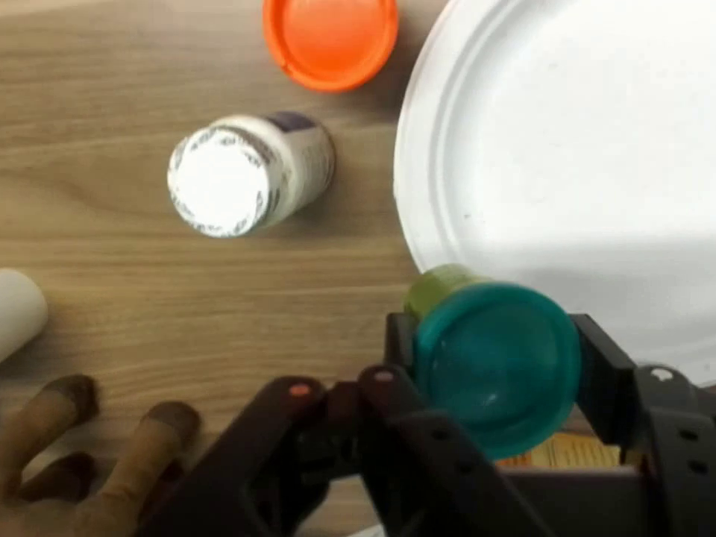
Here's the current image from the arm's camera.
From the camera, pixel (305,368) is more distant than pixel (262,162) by 120 millimetres.
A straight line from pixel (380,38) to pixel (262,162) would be 64 millimetres long.
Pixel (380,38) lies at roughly 202 millimetres from the camera.
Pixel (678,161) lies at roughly 240 millimetres from the camera.
